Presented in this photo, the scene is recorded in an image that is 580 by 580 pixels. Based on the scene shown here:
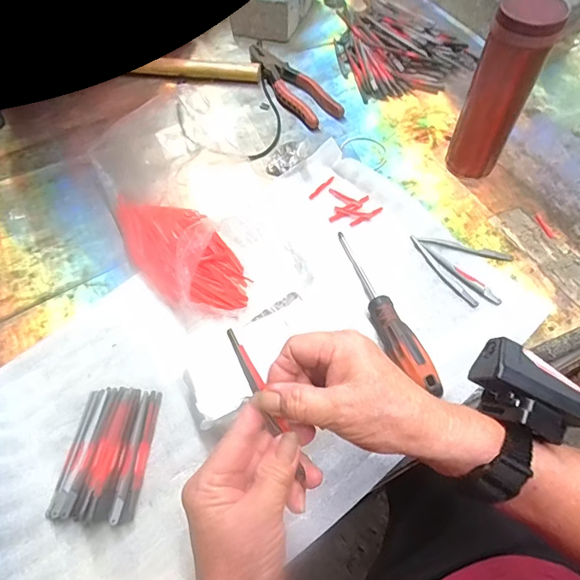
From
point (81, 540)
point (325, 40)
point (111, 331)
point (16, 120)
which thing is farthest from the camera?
point (325, 40)

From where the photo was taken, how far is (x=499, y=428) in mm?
254

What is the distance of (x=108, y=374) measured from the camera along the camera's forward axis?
417 millimetres

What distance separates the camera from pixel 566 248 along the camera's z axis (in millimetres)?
479

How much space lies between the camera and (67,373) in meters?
0.417

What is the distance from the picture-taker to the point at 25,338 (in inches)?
17.42

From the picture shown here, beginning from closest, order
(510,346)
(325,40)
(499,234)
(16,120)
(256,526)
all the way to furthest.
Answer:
1. (256,526)
2. (510,346)
3. (499,234)
4. (16,120)
5. (325,40)

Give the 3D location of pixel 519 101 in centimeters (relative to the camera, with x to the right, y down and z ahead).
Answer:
(24.4, -20.0, 46.8)

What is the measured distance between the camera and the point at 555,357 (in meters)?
0.406

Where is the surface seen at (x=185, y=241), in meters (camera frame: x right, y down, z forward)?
(-0.098, -0.046, 0.416)

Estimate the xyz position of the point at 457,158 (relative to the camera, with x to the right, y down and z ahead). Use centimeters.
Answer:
(20.0, -15.7, 52.4)

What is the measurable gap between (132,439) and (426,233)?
0.361 meters

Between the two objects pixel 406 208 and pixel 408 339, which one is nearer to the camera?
pixel 408 339

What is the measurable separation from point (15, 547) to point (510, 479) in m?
0.346

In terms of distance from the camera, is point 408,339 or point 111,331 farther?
point 111,331

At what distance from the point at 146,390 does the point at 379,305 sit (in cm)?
23.3

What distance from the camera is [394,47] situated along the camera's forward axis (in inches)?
25.47

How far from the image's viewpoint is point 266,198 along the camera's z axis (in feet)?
1.742

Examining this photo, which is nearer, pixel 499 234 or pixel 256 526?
pixel 256 526

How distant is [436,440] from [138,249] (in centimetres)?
36.2

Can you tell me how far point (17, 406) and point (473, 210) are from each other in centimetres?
51.1

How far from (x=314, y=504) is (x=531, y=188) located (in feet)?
1.433

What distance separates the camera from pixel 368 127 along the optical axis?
590 mm
